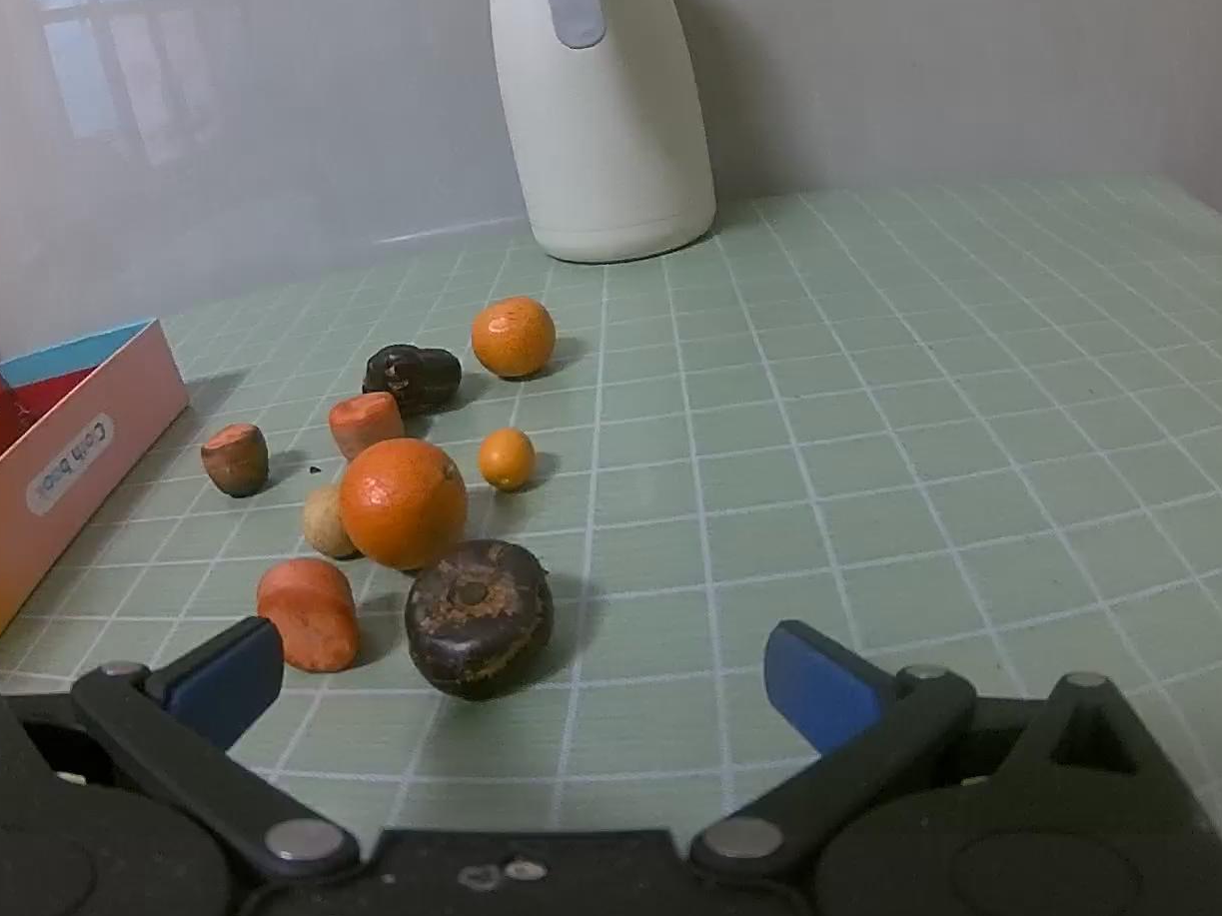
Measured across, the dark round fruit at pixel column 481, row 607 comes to 3.7cm.
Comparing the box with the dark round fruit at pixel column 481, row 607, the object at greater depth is the box.
